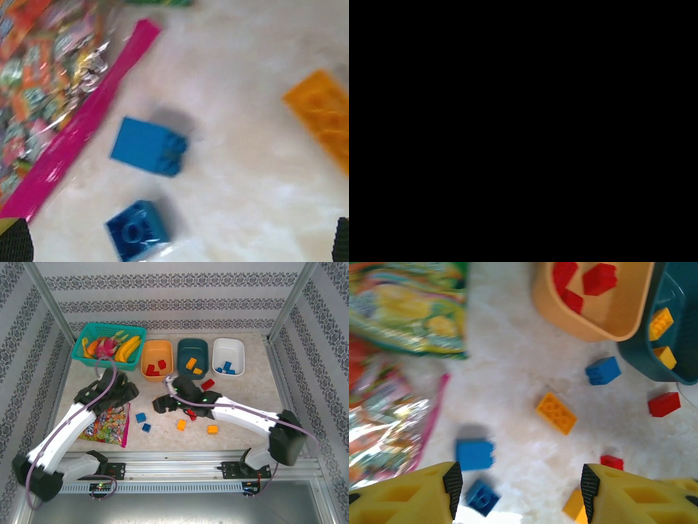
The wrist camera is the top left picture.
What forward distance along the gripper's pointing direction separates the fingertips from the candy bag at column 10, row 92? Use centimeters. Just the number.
21.0
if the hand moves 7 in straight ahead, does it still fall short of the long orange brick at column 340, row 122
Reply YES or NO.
NO
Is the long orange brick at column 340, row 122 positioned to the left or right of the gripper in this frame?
right
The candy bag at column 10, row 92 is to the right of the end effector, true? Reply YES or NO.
NO
